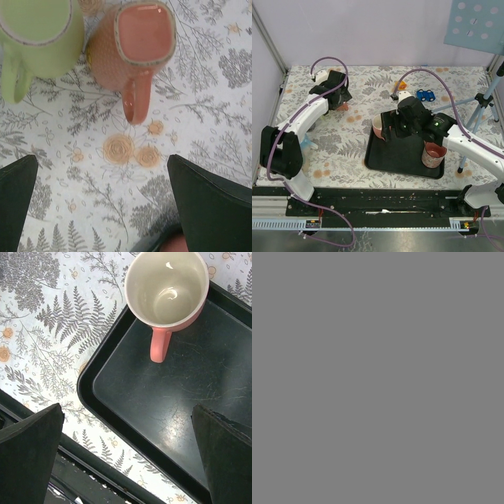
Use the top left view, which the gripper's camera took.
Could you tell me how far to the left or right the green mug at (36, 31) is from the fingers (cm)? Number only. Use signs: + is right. -4.9
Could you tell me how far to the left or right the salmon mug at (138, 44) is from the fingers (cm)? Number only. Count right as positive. 2.6
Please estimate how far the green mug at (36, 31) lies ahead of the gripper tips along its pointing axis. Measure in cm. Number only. 7.4
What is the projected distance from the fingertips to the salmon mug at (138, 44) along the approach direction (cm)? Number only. 7.8
